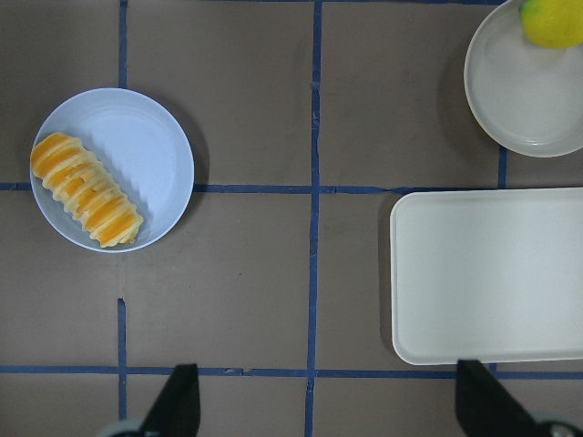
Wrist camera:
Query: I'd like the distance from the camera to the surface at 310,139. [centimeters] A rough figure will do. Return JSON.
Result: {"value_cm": 53}
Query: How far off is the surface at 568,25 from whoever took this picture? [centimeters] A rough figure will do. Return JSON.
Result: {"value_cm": 48}
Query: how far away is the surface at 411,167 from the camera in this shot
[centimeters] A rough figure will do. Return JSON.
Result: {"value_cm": 54}
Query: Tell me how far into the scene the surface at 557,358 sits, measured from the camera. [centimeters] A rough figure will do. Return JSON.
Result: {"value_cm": 55}
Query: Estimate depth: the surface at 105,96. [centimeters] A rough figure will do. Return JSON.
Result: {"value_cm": 51}
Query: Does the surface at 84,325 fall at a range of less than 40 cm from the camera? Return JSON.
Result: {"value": false}
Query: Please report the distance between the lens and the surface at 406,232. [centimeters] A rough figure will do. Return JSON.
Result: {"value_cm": 54}
